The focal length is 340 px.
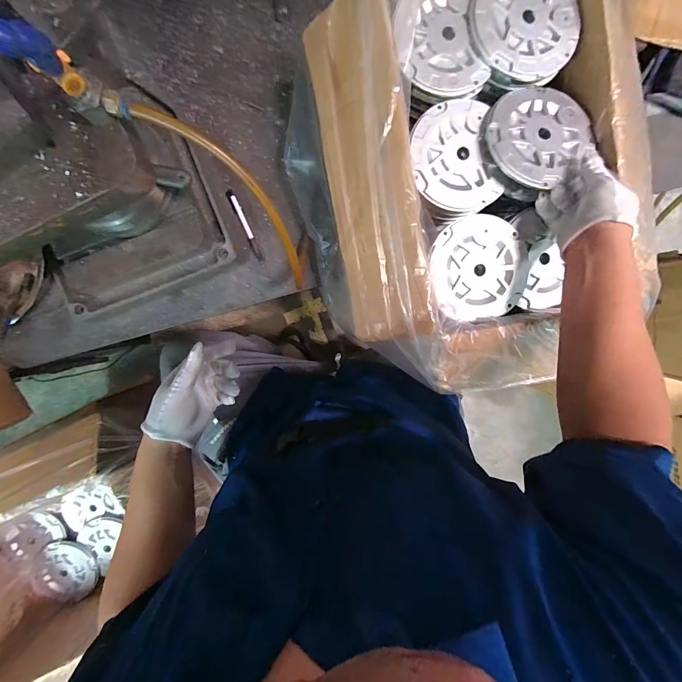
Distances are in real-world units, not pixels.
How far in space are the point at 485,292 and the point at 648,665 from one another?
14.48 inches

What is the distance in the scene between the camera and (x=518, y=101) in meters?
0.424

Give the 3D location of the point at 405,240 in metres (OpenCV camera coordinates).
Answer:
(0.080, -0.124, 0.419)

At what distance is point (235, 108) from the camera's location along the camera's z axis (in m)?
0.592

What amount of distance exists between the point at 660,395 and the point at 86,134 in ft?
1.912

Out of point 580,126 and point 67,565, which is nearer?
point 580,126

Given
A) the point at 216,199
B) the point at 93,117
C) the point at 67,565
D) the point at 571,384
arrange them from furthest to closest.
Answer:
the point at 67,565 > the point at 216,199 > the point at 571,384 > the point at 93,117

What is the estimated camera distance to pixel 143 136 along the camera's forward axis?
0.474m

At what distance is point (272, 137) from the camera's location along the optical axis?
598 mm

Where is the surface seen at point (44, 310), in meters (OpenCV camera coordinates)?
(-0.537, -0.056, 0.616)

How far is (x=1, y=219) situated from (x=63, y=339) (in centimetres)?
39.3

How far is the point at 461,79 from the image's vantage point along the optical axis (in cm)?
41.9

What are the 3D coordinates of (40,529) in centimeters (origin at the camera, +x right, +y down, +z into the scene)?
(-65.5, 41.1, 74.2)

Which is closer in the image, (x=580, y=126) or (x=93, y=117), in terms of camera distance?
(x=93, y=117)

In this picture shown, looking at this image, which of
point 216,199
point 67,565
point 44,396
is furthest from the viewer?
point 44,396

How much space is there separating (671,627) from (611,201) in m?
0.356

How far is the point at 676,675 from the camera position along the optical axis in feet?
0.499

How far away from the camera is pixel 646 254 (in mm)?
420

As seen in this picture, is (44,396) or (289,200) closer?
(289,200)

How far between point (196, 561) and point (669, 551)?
12.35 inches

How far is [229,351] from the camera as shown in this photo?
18.35 inches

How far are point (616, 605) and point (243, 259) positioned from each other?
60.0 centimetres

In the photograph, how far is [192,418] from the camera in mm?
419
